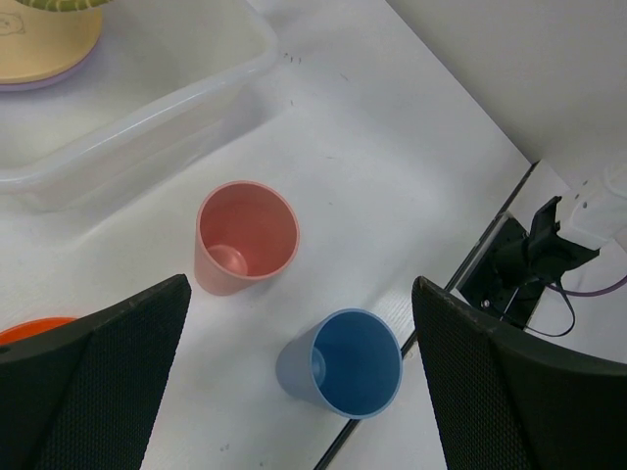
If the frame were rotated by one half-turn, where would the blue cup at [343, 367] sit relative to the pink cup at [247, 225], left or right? left
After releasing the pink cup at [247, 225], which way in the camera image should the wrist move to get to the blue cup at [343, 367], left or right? right
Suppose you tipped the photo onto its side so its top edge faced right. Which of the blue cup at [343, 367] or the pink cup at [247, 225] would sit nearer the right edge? the pink cup
